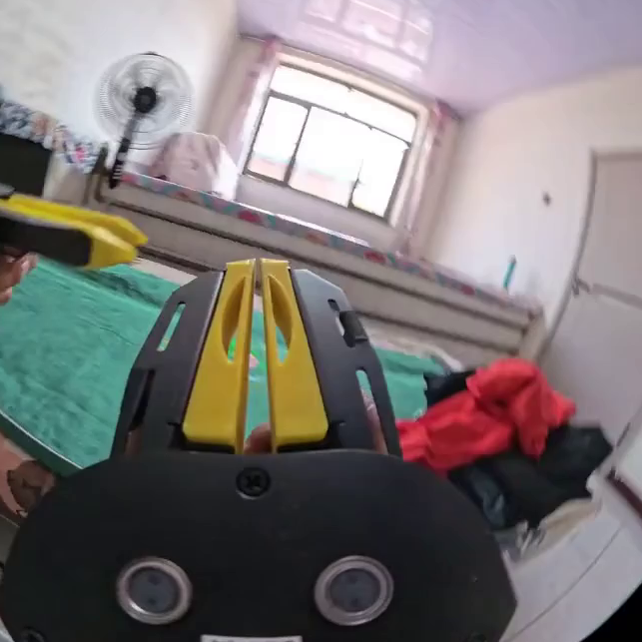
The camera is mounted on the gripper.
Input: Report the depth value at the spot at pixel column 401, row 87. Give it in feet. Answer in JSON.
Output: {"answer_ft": 14.6}
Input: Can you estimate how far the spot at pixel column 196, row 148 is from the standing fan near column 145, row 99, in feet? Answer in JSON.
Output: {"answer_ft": 7.2}
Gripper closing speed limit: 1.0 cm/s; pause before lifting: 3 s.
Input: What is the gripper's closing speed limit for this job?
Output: The gripper's closing speed limit is 1.0 cm/s.
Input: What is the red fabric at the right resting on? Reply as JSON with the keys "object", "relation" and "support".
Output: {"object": "red fabric", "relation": "on", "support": "dark fabric"}
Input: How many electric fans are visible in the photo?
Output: There is one electric fan visible.
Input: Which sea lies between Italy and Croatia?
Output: The Adriatic Sea
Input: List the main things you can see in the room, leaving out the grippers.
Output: Fan, window, curtains, green cloth, pile of clothes, door
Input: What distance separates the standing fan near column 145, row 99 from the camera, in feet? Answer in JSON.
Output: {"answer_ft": 4.2}
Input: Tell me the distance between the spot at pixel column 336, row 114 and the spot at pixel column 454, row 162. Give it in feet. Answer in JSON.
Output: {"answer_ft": 8.8}
